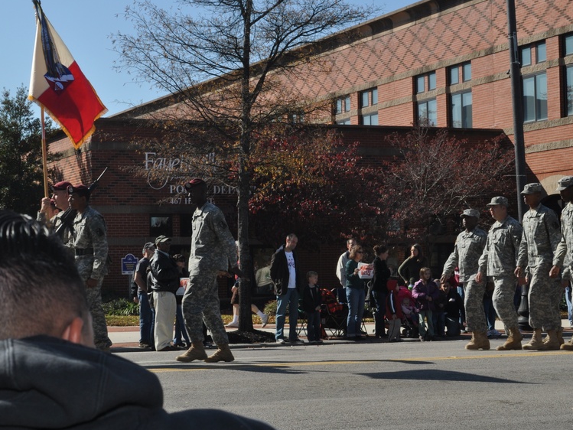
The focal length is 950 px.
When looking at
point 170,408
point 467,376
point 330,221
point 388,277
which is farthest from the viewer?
point 330,221

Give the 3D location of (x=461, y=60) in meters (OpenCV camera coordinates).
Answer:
(6.25, -5.50, 33.81)

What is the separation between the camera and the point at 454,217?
30039 mm

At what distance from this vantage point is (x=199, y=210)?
10958 mm

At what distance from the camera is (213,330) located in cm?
1085

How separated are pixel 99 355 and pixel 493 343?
13.9m

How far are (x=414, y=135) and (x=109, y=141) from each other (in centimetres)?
950

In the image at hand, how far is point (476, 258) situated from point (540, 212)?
1.26 metres

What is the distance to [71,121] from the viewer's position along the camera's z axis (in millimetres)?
15451

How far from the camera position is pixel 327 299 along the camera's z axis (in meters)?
18.0

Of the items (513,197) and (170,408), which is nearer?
(170,408)

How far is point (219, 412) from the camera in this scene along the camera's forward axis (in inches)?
63.6

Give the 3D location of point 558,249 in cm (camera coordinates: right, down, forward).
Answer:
(348, 44, 1215)

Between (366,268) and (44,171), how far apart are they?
7.29 meters

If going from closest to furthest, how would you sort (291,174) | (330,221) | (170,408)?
(170,408), (291,174), (330,221)

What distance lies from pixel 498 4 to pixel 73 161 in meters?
15.2

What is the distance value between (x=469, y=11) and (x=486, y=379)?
2630cm

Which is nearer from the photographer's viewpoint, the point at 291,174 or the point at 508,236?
the point at 508,236

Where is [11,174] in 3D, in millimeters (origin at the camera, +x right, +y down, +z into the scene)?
(-9463, -1380, 32634)

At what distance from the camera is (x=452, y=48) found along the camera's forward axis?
34.1 meters

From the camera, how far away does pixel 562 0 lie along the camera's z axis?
3025 cm

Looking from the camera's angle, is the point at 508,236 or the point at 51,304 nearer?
the point at 51,304

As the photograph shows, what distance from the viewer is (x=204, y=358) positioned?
11030mm
